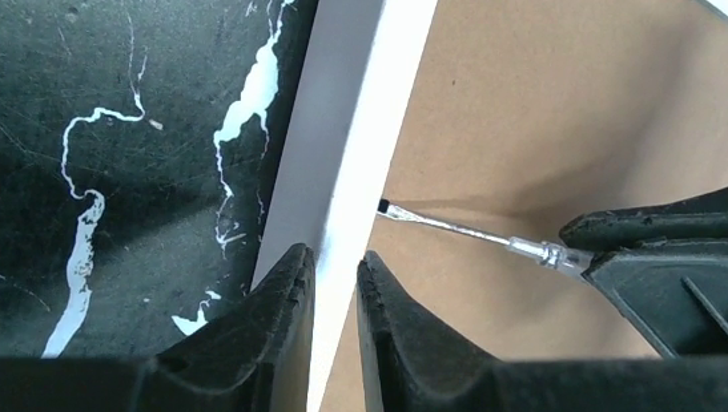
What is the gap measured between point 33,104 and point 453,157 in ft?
0.400

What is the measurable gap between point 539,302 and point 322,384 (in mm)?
142

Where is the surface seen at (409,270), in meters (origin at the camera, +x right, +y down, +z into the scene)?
(0.016, 0.022, 0.202)

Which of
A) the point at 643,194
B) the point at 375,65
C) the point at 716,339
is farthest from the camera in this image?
the point at 643,194

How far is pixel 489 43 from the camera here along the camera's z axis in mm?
178

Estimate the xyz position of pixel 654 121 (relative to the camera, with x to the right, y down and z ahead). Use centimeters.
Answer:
(14.3, -4.2, 28.6)

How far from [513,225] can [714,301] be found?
0.244ft

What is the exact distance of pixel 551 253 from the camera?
0.694ft

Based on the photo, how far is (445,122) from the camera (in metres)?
0.179

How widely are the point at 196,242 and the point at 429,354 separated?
0.309 ft

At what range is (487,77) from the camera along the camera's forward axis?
0.184 meters

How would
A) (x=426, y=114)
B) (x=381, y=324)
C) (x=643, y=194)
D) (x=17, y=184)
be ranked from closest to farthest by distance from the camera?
(x=381, y=324) → (x=17, y=184) → (x=426, y=114) → (x=643, y=194)

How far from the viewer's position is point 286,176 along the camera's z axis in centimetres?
16.2

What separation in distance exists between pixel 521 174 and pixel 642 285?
57 mm

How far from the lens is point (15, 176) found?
119 millimetres

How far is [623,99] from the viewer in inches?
9.99

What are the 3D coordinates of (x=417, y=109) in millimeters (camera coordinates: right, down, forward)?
(15, -28, 168)

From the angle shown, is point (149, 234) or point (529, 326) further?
point (529, 326)

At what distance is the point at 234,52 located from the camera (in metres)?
0.142

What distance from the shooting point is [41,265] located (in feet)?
0.427

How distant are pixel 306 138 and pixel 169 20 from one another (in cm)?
4.6

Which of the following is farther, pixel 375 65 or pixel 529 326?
pixel 529 326

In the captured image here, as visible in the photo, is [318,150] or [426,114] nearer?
[318,150]
